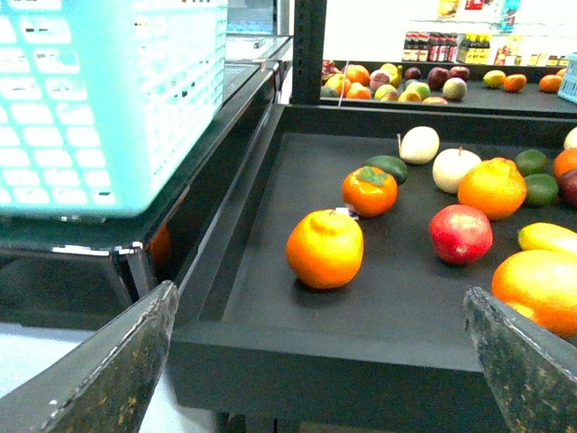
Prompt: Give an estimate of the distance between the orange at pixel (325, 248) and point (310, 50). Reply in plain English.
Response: That's roughly 670 millimeters.

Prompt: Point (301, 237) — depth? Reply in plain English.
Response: The camera is 444 millimeters from point (301, 237).

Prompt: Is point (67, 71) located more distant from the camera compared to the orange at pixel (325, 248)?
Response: No

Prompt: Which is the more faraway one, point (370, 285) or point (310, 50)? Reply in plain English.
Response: Farther: point (310, 50)

